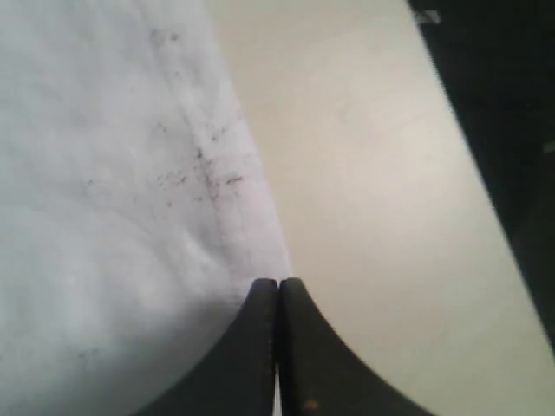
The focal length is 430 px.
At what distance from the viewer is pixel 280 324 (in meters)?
0.099

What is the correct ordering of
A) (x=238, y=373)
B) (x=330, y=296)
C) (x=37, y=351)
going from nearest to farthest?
(x=238, y=373) < (x=37, y=351) < (x=330, y=296)

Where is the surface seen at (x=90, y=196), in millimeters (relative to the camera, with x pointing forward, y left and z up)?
(122, 53, -1)

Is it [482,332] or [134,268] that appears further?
[482,332]

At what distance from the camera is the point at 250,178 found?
0.143m

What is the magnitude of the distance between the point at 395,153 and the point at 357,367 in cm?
11.0

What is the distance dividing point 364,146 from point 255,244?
5.8 cm

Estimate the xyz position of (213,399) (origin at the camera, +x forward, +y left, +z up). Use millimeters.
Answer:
(64, 9, -31)

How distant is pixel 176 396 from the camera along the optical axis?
0.065 m

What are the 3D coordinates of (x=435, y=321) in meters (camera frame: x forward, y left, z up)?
(0.164, -0.061, -0.050)

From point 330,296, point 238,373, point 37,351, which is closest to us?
point 238,373

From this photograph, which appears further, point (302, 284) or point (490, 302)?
point (490, 302)

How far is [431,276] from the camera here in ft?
0.549

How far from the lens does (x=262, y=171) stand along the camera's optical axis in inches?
5.70

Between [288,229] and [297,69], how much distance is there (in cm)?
5.9

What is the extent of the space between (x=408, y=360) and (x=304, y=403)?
0.349 ft

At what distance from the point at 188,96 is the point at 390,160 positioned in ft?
0.266

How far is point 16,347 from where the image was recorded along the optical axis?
0.359 ft

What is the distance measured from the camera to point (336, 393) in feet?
0.217

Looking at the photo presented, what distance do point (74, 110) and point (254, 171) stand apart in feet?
0.187

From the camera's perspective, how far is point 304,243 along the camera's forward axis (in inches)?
5.79

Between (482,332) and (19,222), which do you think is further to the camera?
(482,332)

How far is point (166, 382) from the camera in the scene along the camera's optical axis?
0.123 m
